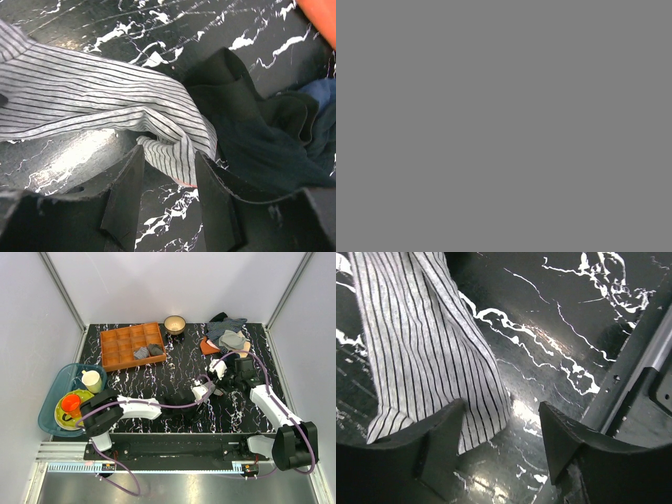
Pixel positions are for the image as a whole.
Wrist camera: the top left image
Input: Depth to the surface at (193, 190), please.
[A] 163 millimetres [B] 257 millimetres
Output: [B]
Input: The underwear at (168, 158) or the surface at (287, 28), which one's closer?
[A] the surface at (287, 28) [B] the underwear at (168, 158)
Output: [B]
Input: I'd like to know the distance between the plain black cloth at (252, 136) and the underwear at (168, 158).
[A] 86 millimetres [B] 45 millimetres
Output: [A]
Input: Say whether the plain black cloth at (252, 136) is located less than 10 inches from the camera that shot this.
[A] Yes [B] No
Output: [A]
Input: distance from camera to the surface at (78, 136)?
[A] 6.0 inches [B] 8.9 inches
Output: [B]
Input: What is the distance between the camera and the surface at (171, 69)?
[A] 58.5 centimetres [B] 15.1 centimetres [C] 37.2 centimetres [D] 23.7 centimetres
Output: [D]
